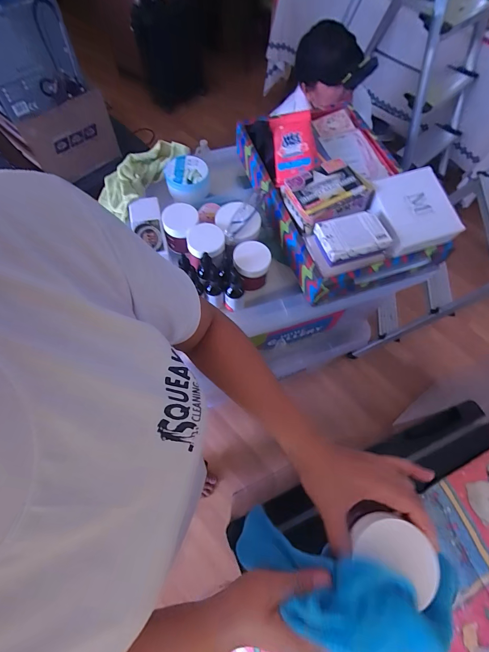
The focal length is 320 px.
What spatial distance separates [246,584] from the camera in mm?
281

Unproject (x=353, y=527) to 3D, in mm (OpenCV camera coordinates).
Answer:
(102, 188, 295)

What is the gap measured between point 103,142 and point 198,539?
1.541 metres

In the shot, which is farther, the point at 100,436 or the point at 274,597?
the point at 274,597

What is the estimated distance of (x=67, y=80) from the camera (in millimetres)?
1002

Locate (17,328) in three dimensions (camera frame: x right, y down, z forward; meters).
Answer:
(-0.123, 0.001, 0.171)

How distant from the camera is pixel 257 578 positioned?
27.9 centimetres

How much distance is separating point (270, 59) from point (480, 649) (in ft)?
8.784

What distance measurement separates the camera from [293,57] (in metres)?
1.885

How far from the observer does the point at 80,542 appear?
0.633 feet

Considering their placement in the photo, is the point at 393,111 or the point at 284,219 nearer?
the point at 284,219

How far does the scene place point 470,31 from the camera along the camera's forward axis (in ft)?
4.013

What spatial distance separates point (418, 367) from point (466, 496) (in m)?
1.054

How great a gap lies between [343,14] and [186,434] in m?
2.152

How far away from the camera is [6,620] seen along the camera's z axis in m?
0.164

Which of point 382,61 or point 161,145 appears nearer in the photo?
point 161,145

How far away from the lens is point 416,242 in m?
0.573

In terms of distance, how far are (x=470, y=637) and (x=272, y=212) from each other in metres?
0.755

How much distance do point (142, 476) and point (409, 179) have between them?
64.8cm

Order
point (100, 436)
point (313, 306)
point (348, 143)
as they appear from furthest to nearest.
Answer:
point (348, 143) → point (313, 306) → point (100, 436)

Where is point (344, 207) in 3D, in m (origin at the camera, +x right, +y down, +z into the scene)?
(0.183, -0.215, 0.576)

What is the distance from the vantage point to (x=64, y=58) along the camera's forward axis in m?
0.962

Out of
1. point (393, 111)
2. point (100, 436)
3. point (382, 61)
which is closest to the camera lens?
point (100, 436)
